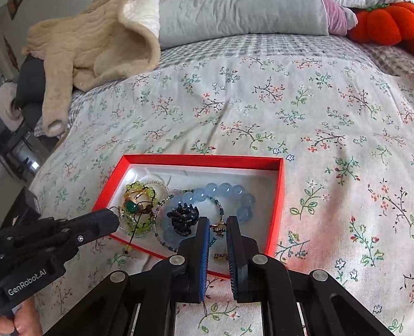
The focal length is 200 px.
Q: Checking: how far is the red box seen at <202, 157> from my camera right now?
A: 17.1 cm
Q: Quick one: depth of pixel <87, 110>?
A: 54.2 cm
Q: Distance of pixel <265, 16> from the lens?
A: 43.1 cm
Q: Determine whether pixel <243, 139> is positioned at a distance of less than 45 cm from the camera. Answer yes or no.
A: Yes
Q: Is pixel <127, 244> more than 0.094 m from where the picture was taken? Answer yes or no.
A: Yes
